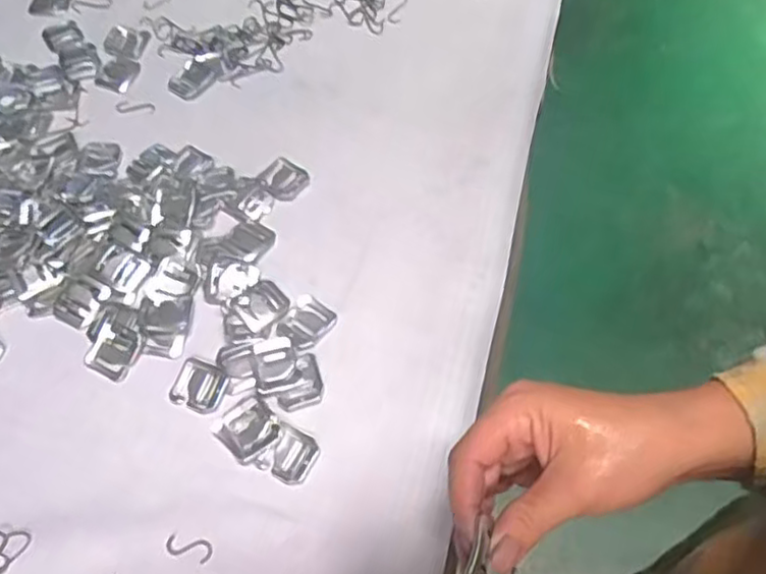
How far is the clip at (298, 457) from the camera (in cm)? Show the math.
Endpoints: (304, 432), (278, 480)
Physical size: about 3.3 cm
Size in the image = sqrt((304 - 278)^2 + (480 - 432)^2) = 55 px
Focal length: about 700 px
Depth = focal length * physical size / size in the image = 700 * 3.3 / 55 = 42.0 cm
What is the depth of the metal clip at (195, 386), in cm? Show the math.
Endpoints: (177, 376), (223, 397)
Physical size: about 3.3 cm
Size in the image = sqrt((223 - 177)^2 + (397 - 376)^2) = 51 px
Depth = focal length * physical size / size in the image = 700 * 3.3 / 51 = 45.3 cm
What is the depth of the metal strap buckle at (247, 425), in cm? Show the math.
Endpoints: (227, 449), (270, 409)
Physical size: about 3.6 cm
Size in the image = sqrt((270 - 227)^2 + (449 - 409)^2) = 59 px
Depth = focal length * physical size / size in the image = 700 * 3.6 / 59 = 42.7 cm
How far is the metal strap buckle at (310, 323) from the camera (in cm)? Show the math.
Endpoints: (325, 305), (293, 344)
Physical size: about 3.4 cm
Size in the image = sqrt((325 - 293)^2 + (344 - 305)^2) = 50 px
Depth = focal length * physical size / size in the image = 700 * 3.4 / 50 = 47.6 cm
